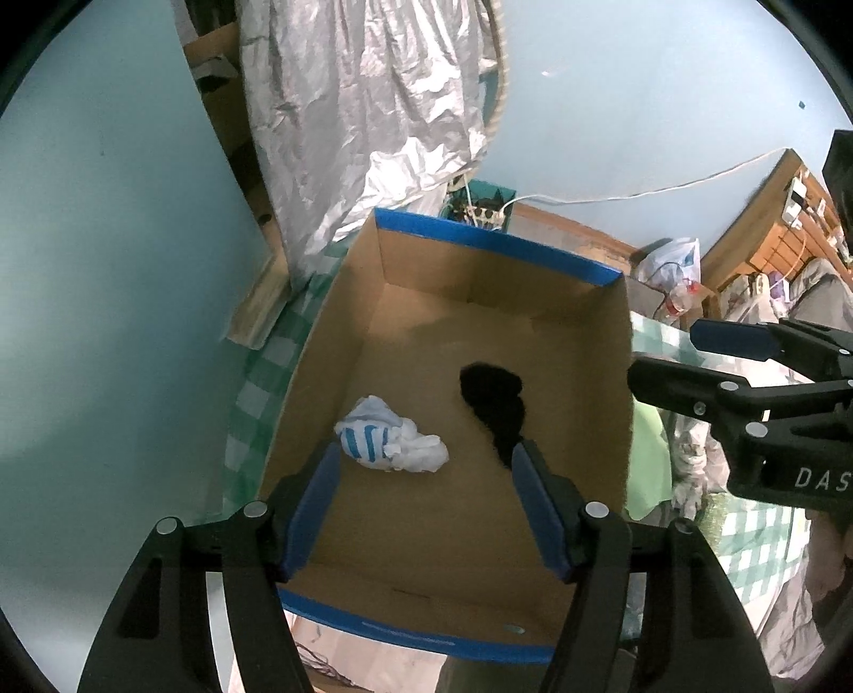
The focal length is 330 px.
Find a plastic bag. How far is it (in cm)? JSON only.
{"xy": [671, 266], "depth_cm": 99.0}
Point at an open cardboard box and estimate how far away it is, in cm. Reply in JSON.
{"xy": [576, 341], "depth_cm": 31.8}
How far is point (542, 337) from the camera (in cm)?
32.8
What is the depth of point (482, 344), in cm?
32.5
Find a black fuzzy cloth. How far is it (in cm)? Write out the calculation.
Location: (496, 405)
Edge pixels: (480, 422), (521, 397)
Size in the image = √((521 − 480)² + (422 − 397)²) = 48 px
Physical size ≈ 4.3 cm
Depth = focal length × physical size / size in the image = 330 × 4.3 / 48 = 29.6 cm
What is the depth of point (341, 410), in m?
0.297
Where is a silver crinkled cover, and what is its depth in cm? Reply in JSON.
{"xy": [368, 105], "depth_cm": 30.2}
